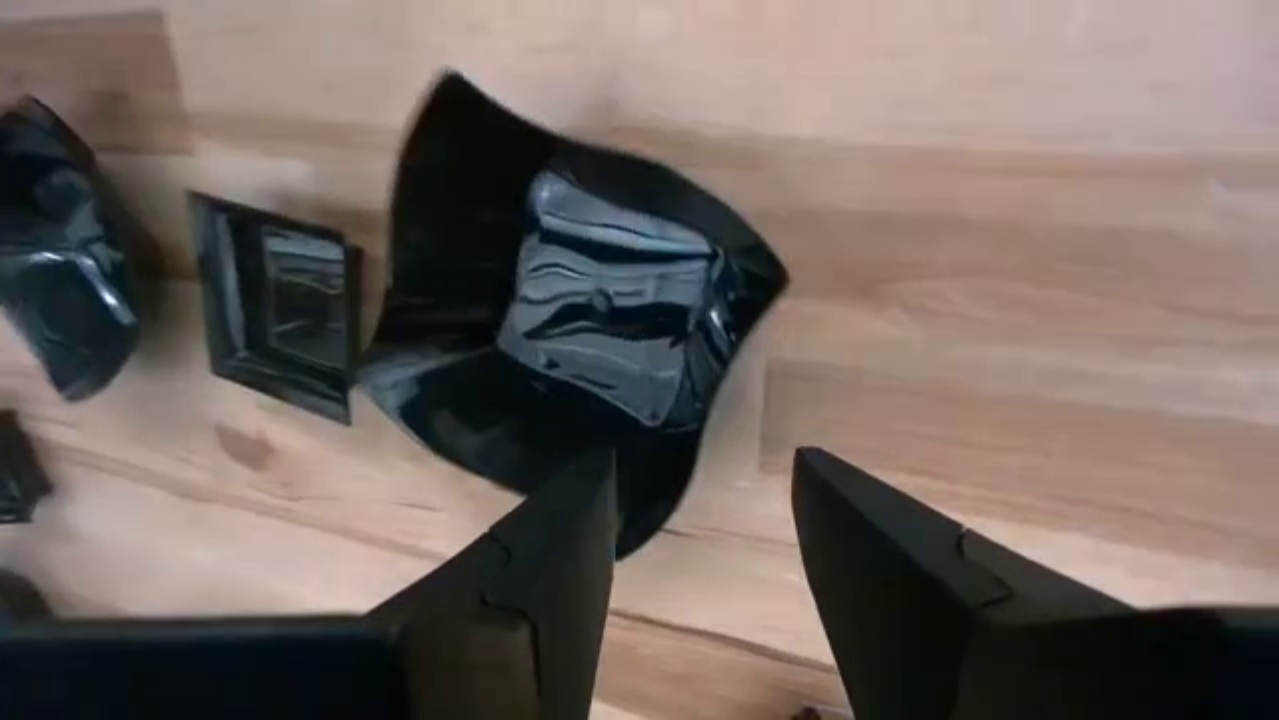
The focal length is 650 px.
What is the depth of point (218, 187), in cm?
21.6
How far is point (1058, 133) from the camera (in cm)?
12.5
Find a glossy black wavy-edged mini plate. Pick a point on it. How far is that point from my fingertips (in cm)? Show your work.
Where the fingertips would meet: pixel (715, 471), depth ≈ 10.9 cm
Glossy black wavy-edged mini plate: pixel (584, 281), depth ≈ 15.5 cm
Ahead = object depth − fingertip depth = 15.5 − 10.9 = 4.6 cm
Right of the fingertips ≈ -2.7 cm
Down from the fingertips ≈ -3.7 cm
Distance = √(ahead² + right² + down²) = √(4.6² + (-2.7)² + (-3.7)²) = 6.5 cm
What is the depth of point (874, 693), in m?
0.077
